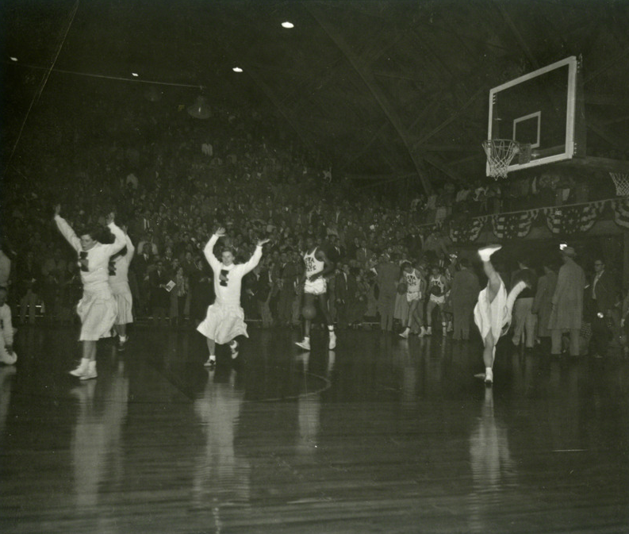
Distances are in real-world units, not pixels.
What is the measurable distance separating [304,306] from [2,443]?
671 centimetres

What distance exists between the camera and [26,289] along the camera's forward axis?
1460cm

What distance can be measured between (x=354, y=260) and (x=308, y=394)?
10693mm

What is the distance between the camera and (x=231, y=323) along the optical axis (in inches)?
339

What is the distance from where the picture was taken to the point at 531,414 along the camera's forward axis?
615 centimetres

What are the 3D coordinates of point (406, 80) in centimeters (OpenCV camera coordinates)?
(281, -570, 1911)

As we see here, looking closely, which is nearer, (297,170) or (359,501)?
(359,501)

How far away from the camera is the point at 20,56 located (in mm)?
8287

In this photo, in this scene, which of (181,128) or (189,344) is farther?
(181,128)

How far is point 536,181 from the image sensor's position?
1777 centimetres

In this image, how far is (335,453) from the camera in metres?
4.53

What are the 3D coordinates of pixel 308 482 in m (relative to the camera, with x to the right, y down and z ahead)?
(-0.03, 1.32, 3.85)

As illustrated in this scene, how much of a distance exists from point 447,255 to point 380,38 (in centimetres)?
640

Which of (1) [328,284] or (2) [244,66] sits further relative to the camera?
(2) [244,66]

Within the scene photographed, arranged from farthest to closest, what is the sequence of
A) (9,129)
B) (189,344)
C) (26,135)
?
(26,135) → (9,129) → (189,344)

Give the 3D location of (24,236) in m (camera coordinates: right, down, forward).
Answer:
(-7.22, -0.75, 15.53)

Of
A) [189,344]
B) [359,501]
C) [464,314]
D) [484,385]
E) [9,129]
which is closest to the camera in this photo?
[359,501]

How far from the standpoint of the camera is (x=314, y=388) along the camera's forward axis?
7164 mm

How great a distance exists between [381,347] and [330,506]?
884 centimetres

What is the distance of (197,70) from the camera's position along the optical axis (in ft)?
79.4

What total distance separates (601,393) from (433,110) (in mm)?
13083

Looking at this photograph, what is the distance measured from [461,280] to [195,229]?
7580 millimetres

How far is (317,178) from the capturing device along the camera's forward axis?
2433cm
